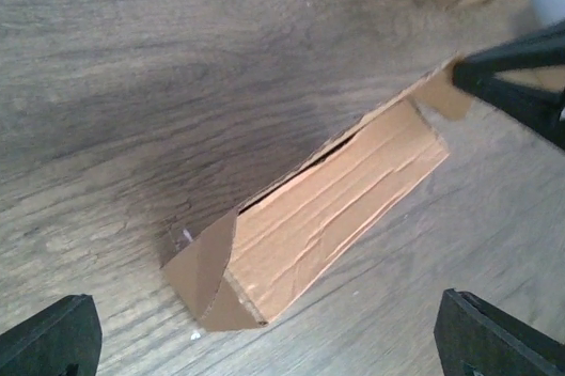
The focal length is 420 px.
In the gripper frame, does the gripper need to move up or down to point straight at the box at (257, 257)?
Down

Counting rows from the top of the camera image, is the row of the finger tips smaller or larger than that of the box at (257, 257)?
Larger

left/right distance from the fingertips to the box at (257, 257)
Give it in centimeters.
Left 0.4 cm

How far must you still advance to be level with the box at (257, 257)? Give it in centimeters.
Roughly 8.9 cm

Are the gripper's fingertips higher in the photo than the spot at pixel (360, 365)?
Yes

